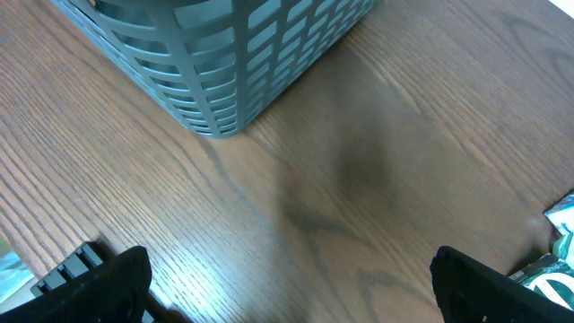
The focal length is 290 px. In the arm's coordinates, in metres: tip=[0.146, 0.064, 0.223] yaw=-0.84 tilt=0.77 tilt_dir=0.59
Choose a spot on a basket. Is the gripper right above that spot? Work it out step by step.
Basket: at (212, 54)
Where the gripper would land: (259, 257)
Offset right in the image ≈ -0.037 m
Offset up in the image ≈ 0.106 m
Image right, in the arm's axes = (cos(yaw), sin(yaw)) = (cos(-0.84), sin(-0.84)) = (0.667, -0.745)
Image up, in the arm's axes = (-sin(yaw), cos(yaw)) = (0.745, 0.667)
Move = offset right * image right + offset up * image up = -0.037 * (0.667, -0.745) + 0.106 * (0.745, 0.667) = (0.054, 0.098) m
New position = tip + move = (0.146, 0.064) + (0.054, 0.098) = (0.200, 0.162) m
Length of the move = sqrt(0.054^2 + 0.098^2) = 0.112 m
Lined up (within 0.02 m)? 0.112 >= 0.02, so no
